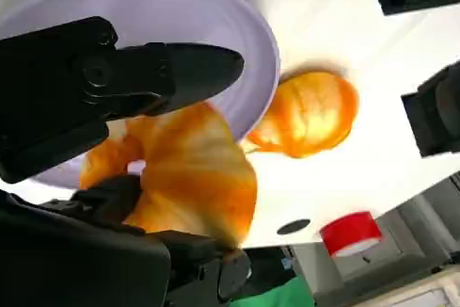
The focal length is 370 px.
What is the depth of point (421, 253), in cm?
161.4
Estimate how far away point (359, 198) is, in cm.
56.1
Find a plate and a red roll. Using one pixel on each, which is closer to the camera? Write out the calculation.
Plate: pixel (160, 12), depth ≈ 20.0 cm
Red roll: pixel (352, 233), depth ≈ 61.2 cm
Comparison: 20.0 < 61.2
Closer: plate
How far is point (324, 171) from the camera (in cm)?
44.9
